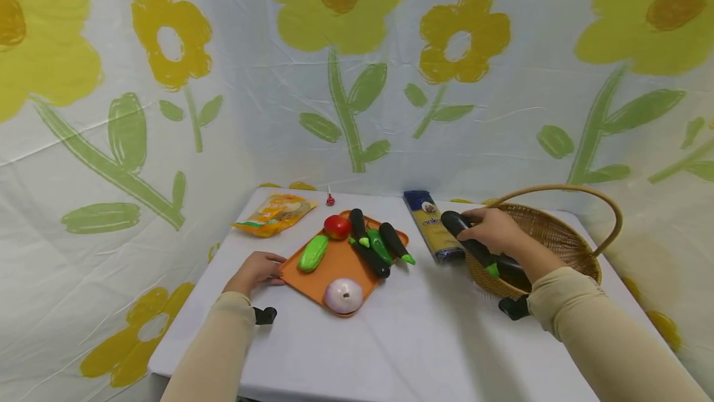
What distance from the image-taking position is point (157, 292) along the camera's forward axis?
2.123 ft

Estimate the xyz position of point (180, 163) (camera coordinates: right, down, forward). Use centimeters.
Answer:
(-39.0, -9.2, 63.2)

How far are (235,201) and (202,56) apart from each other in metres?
0.429

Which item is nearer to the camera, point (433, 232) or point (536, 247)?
point (536, 247)

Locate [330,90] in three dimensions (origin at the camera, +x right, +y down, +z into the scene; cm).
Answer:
(-6.4, -29.3, 69.2)

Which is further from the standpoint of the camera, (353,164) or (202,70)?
(353,164)

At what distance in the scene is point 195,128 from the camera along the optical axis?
65.1 cm

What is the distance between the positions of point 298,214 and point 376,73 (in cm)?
45.1

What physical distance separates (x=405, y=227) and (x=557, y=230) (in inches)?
14.14

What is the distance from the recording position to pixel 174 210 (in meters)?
0.639

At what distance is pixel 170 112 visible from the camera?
57.7 centimetres

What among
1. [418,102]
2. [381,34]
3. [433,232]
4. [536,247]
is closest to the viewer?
[536,247]

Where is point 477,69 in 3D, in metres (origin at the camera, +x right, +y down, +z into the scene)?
(0.268, -0.322, 0.649)

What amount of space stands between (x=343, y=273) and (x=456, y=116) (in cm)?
51.1

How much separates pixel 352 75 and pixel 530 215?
570mm

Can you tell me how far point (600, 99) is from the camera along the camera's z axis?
668 millimetres

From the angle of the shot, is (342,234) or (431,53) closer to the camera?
(431,53)

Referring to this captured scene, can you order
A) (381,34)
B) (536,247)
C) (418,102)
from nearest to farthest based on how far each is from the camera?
1. (536,247)
2. (381,34)
3. (418,102)

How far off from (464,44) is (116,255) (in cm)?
82.3

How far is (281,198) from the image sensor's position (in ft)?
2.807

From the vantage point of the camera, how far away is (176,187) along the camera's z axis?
0.633m

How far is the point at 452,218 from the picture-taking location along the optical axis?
0.591 m

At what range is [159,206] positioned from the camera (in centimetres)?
59.5
